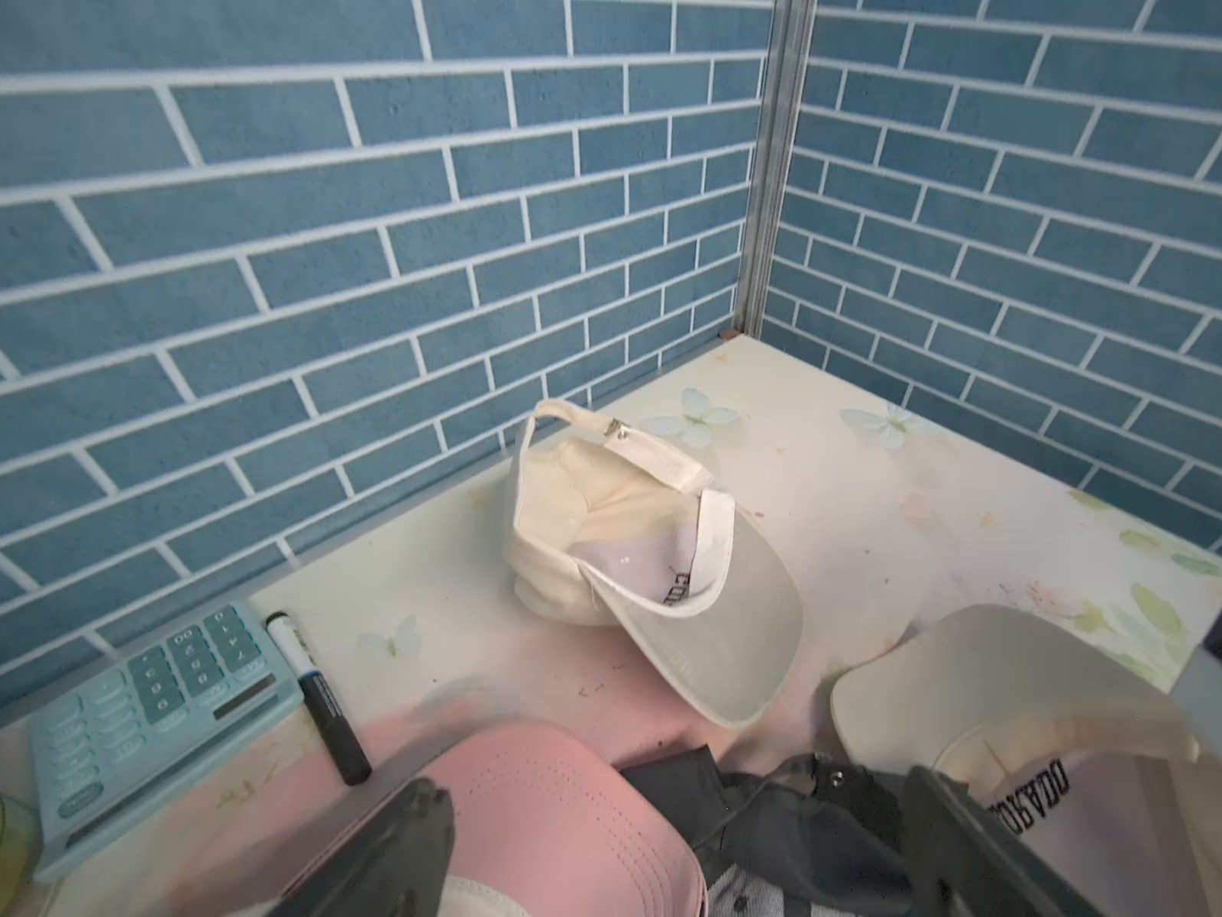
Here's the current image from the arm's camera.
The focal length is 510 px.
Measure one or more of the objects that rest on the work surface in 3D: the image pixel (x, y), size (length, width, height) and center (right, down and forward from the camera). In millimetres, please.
1. light blue calculator: [109, 752], [126, 119, 33], [-267, 149, 333] mm
2. white baseball cap: [610, 523], [331, 187, 99], [-1, 44, 403] mm

